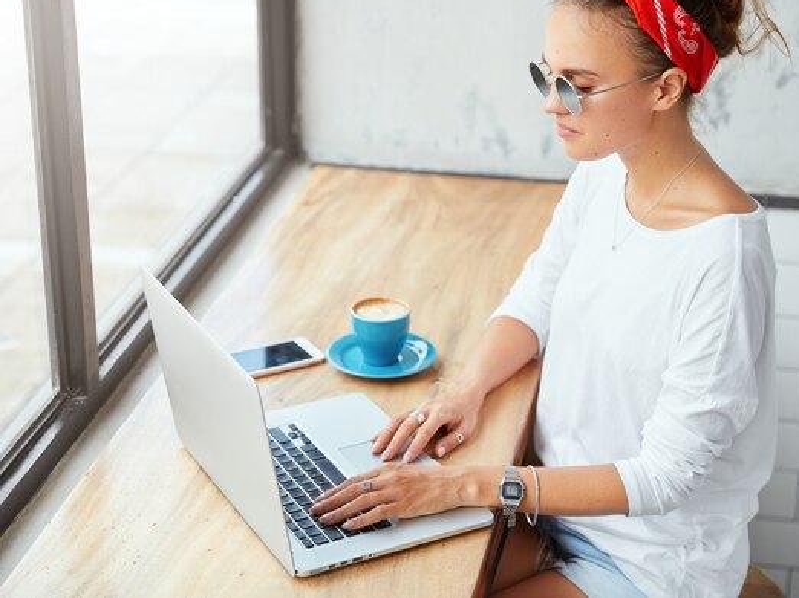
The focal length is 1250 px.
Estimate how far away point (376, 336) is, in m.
1.85
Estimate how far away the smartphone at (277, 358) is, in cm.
189.1
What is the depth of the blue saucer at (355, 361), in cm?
189.6
